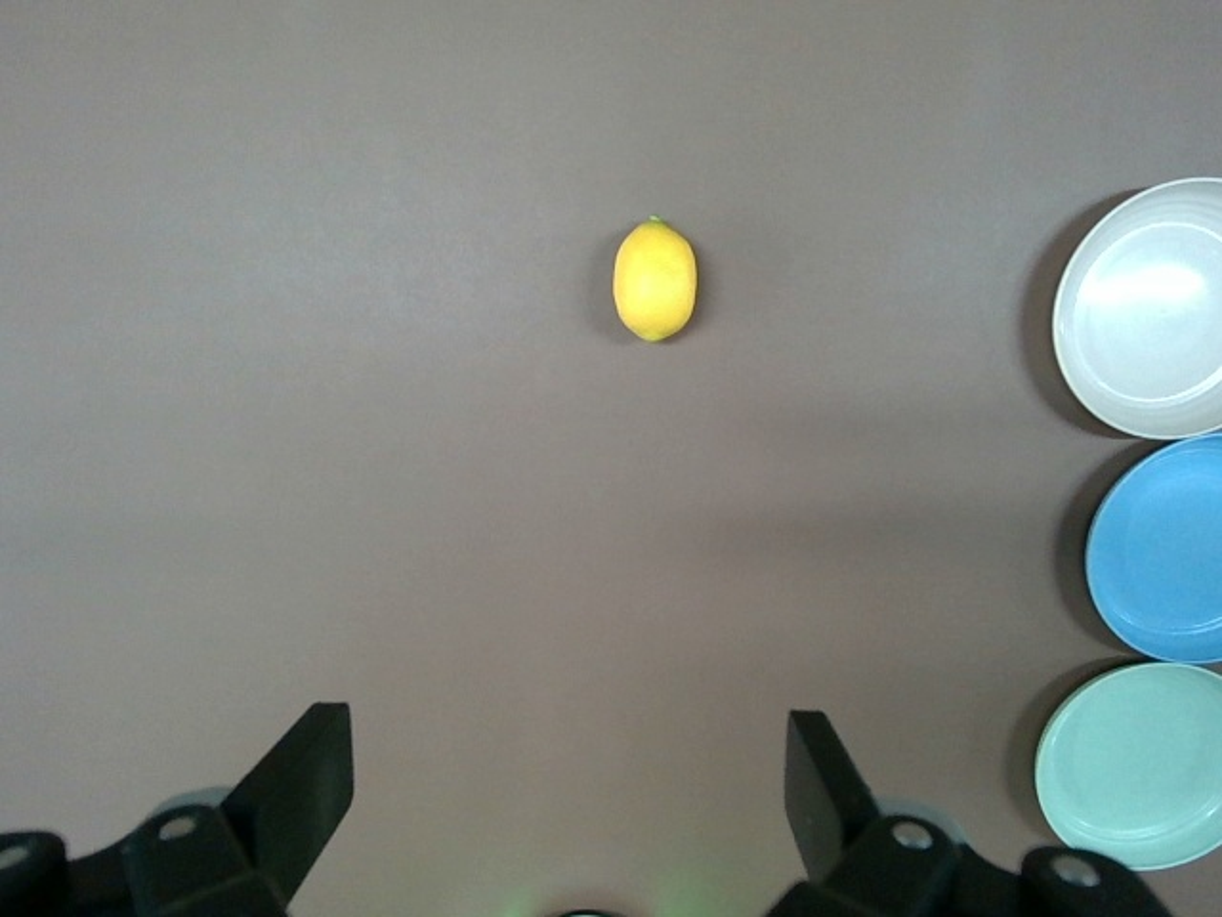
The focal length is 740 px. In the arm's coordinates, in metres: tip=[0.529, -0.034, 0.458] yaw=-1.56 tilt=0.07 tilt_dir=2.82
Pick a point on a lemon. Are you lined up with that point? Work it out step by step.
Lemon: pixel (655, 258)
Going straight down, the gripper lands at: (617, 456)
Gap right in the picture ~ 0.033 m
Gap up in the picture ~ 0.153 m
Picture right, in the arm's axes = (cos(yaw), sin(yaw)) = (cos(-1.56), sin(-1.56)) = (0.011, -1.000)
Picture up, in the arm's axes = (-sin(yaw), cos(yaw)) = (1.000, 0.011)
Move = gap right * picture right + gap up * picture up = 0.033 * (0.011, -1.000) + 0.153 * (1.000, 0.011) = (0.153, -0.031) m
Goal = tip + move = (0.529, -0.034) + (0.153, -0.031) = (0.682, -0.065) m
Length of the move = sqrt(0.153**2 + (-0.031)**2) = 0.156 m
Lined up (within 0.02 m)? 0.156 >= 0.02, so no
